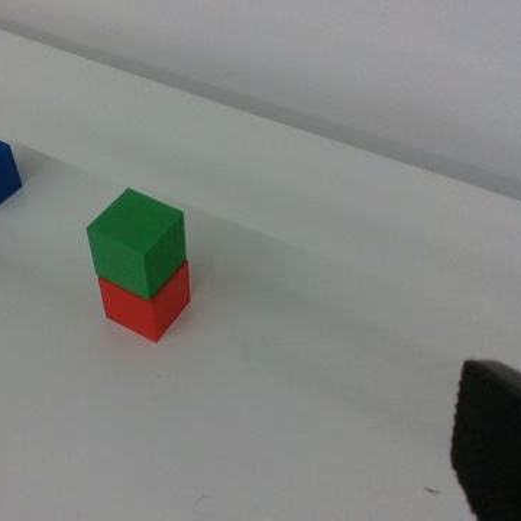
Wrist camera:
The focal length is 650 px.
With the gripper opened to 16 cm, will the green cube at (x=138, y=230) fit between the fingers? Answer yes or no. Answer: Yes.
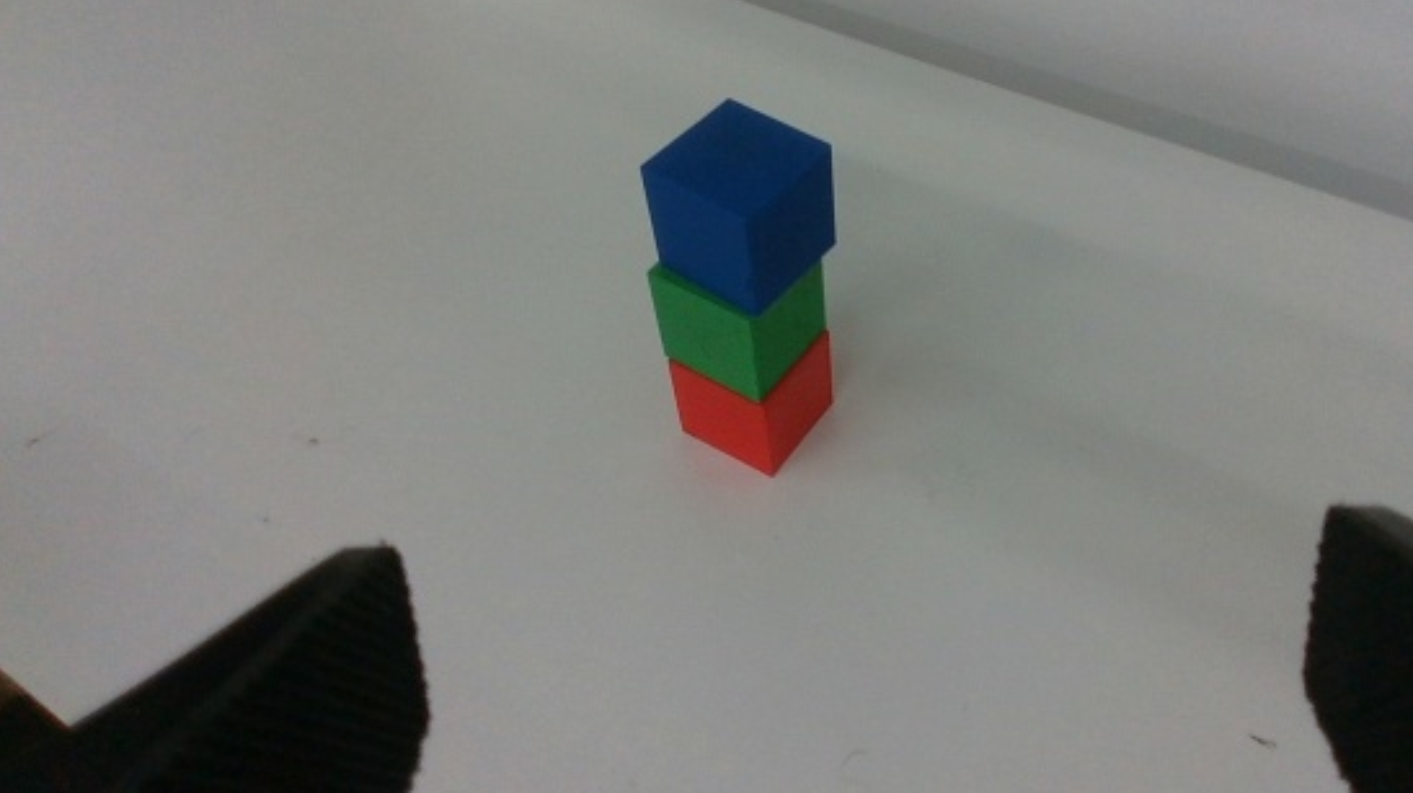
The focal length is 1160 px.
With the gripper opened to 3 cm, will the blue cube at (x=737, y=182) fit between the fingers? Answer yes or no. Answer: No.
